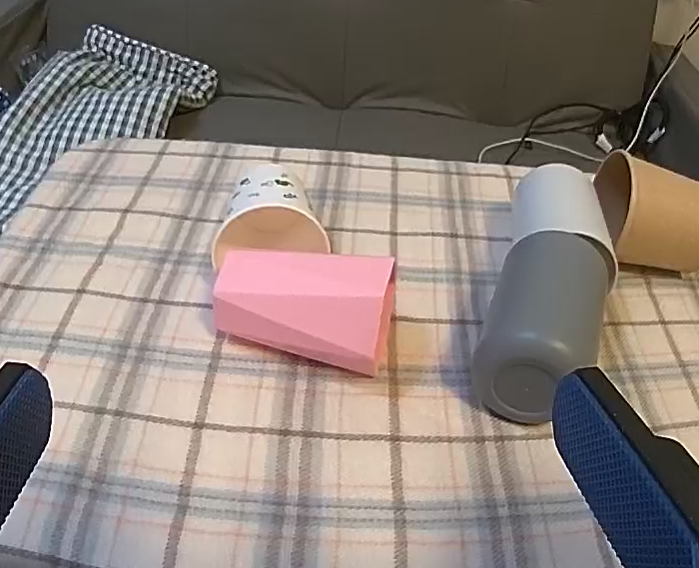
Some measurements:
In three-dimensional space, how far apart are the point at (468, 328) and the pink faceted cup located at (306, 309), in cm? Format: JSON
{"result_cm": 11.2}
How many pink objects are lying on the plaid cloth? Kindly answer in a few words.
One pink object.
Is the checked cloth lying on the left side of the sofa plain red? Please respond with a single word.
No.
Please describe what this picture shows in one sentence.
Several cup-like containers, including a pink faceted one and a brown one, lie on their sides on a plaid-covered surface in front of a grey sofa, with the gripper's jaws visible at the lower edges.
Quick one: how much further out is the point at (299, 319) than the point at (625, 549), in cm? Format: JSON
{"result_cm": 24.5}
